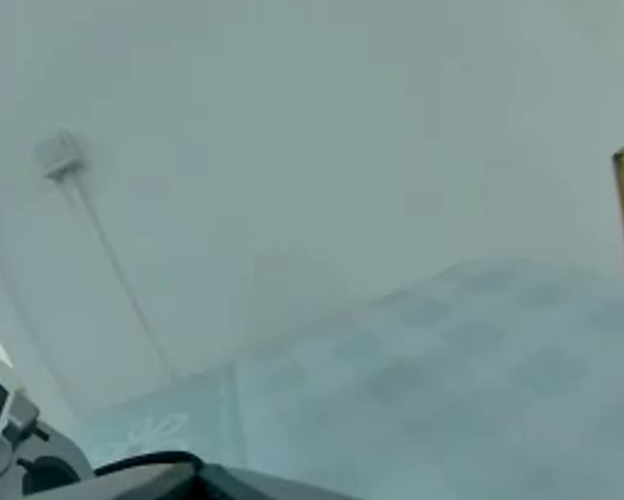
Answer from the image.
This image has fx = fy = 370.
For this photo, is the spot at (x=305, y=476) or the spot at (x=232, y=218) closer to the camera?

the spot at (x=305, y=476)

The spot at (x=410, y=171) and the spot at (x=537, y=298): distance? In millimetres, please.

484 millimeters

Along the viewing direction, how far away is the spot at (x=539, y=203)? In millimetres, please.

911 millimeters

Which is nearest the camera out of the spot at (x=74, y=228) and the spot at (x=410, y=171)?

the spot at (x=74, y=228)

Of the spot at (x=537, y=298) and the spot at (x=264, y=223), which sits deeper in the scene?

the spot at (x=264, y=223)

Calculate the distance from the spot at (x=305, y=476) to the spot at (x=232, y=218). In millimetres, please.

586 millimeters

